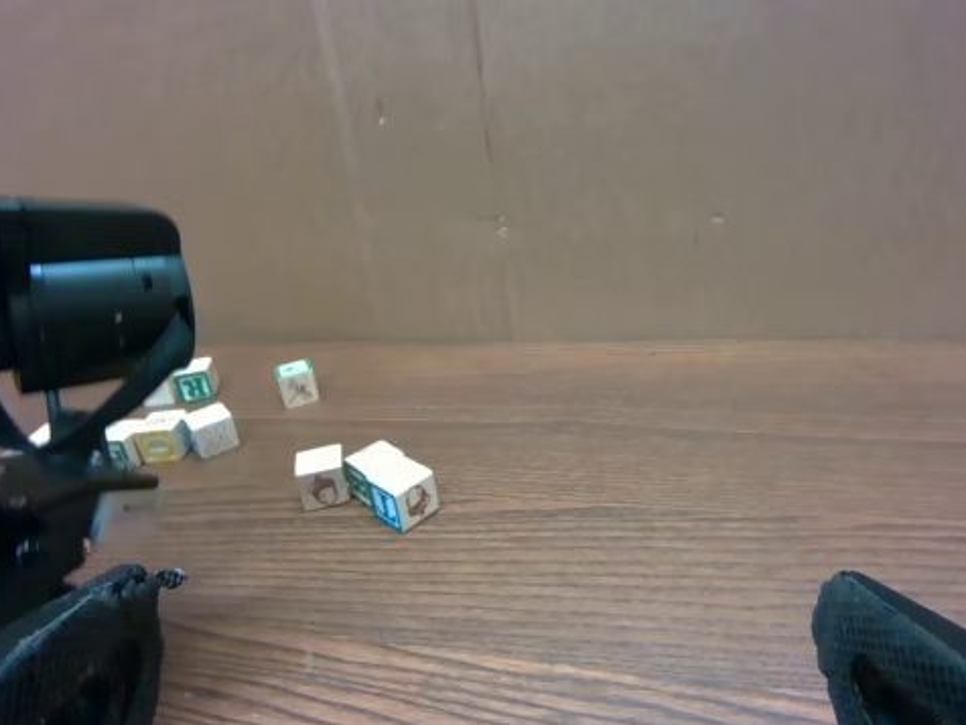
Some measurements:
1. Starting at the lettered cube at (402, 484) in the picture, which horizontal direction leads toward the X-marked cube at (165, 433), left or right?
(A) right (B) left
(B) left
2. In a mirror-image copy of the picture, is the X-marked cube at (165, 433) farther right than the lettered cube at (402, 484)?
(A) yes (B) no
(A) yes
